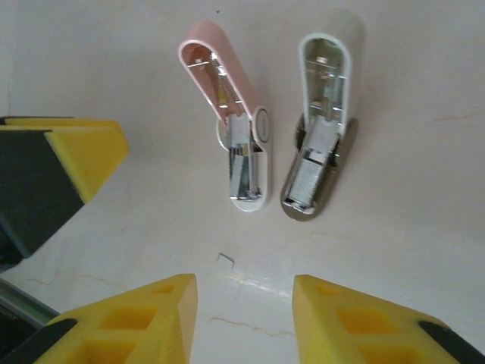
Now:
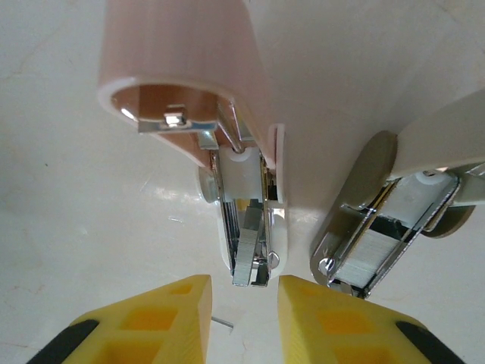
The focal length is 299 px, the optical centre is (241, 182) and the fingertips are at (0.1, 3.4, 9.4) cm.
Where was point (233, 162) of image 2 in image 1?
[236, 120]
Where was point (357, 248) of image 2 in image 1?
[299, 173]
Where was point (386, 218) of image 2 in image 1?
[313, 151]
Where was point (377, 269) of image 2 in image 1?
[314, 189]
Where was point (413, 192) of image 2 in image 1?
[323, 131]
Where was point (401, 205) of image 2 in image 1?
[319, 141]
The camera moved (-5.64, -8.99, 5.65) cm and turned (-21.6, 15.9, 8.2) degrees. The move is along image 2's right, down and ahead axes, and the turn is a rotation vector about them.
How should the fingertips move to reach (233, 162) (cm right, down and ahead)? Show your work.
In image 1: (236, 120)
Lens distortion: small
With the camera's turn undone = (236, 120) rotated by (21.6, -15.9, -8.2) degrees = (120, -14)
Shift in y = -14 - 162 = -176 px
Pixels from centre = -14 - 182 = -196 px
Depth = (focal length * move down - pixels from centre * move ahead) / shift = (299 * (-8.99) - (-196) * 5.65) / (-176) = (-2688.01 - (-1107.4)) / (-176) = -1580.61 / (-176) = 9.0 cm
Right of the camera = (x - centre x) * depth / focal length = (233 - 241) * 9.0 / 299 = -0.2 cm
Down from the camera = (y - centre y) * depth / focal length = (162 - 182) * 9.0 / 299 = -0.6 cm
Offset = (right, down, depth) - fingertips = (-0.2, -0.6, 9.0) - (0.1, 3.4, 9.4) = (-0.3, -4.0, -0.4) cm
Between the fingers? no
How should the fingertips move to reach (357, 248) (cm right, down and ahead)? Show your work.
In image 1: (299, 173)
Lens distortion: small
With the camera's turn undone = (299, 173) rotated by (21.6, -15.9, -8.2) degrees = (205, 51)
Shift in y = 51 - 248 = -197 px
Pixels from centre = 51 - 182 = -131 px
Depth = (focal length * move down - pixels from centre * move ahead) / shift = (299 * (-8.99) - (-131) * 5.65) / (-197) = (-2688.01 - (-740.15)) / (-197) = -1947.86 / (-197) = 9.9 cm
Right of the camera = (x - centre x) * depth / focal length = (357 - 241) * 9.9 / 299 = 3.8 cm
Down from the camera = (y - centre y) * depth / focal length = (248 - 182) * 9.9 / 299 = 2.2 cm
Offset = (right, down, depth) - fingertips = (3.8, 2.2, 9.9) - (0.1, 3.4, 9.4) = (3.7, -1.2, 0.5) cm
Between the fingers? maybe
